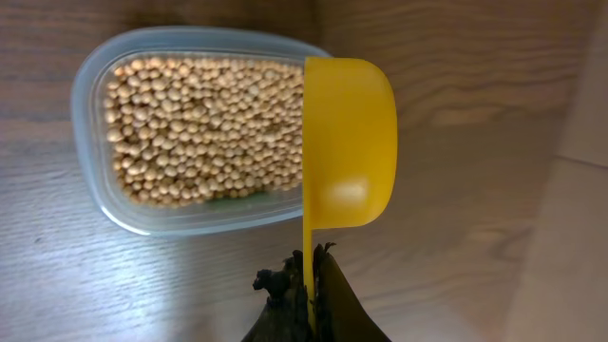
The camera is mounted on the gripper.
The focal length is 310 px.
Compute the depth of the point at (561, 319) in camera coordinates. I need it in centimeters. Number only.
65.9
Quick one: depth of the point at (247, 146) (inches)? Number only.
8.5
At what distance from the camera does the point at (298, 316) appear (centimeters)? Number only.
6.5
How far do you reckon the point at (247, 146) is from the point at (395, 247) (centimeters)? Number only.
25.4
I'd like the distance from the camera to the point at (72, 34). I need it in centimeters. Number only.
19.5
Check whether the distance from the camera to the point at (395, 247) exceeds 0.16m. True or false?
True
